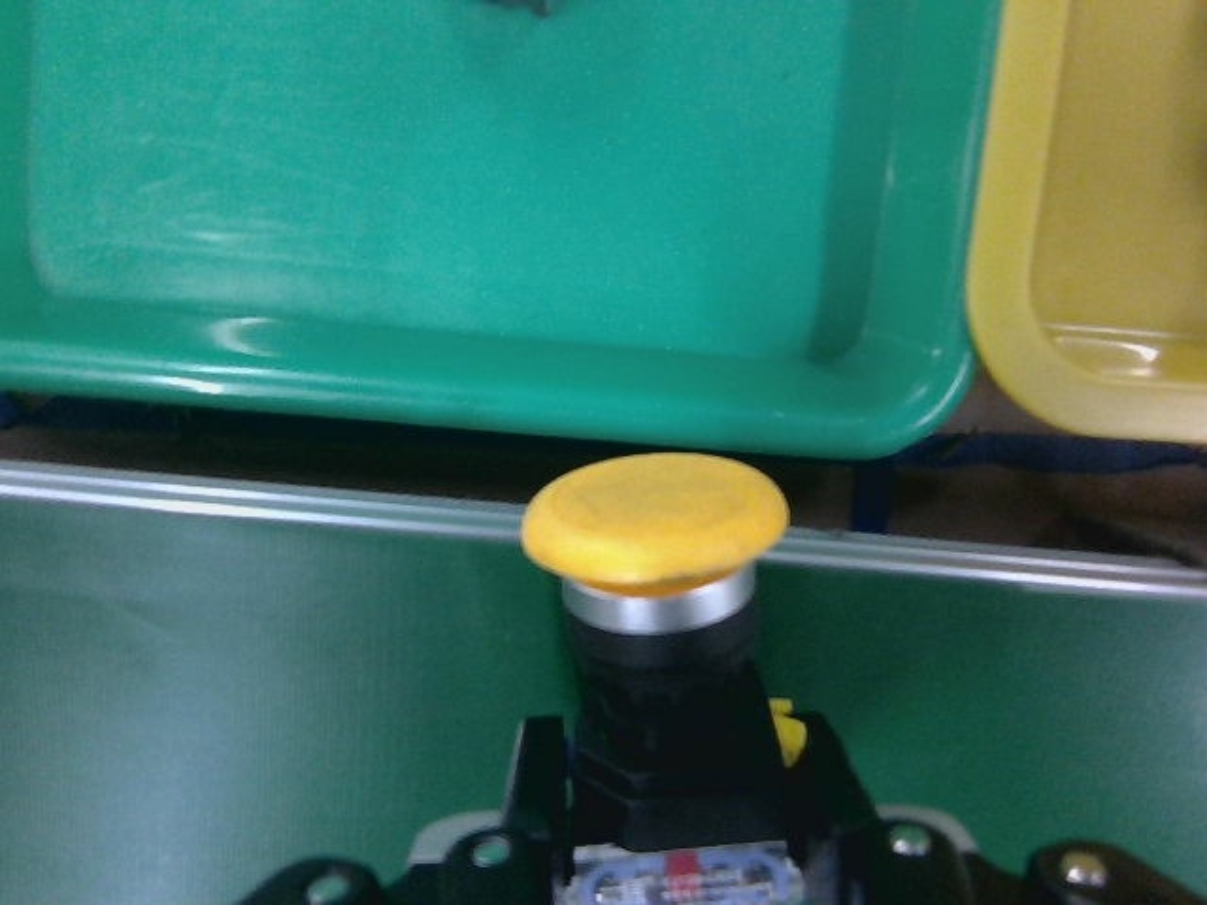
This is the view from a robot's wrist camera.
The yellow button at (661, 523) won't move. To reach it, does the green tray at (644, 221) go up or down in the image? Answer: down
Is the yellow button at (661, 523) less than 0.02 metres wide from edge to edge? Answer: nope
In camera depth, does carrying the green tray at (644, 221) to the yellow button at (661, 523) take it farther from the lens or closer to the lens? Answer: closer
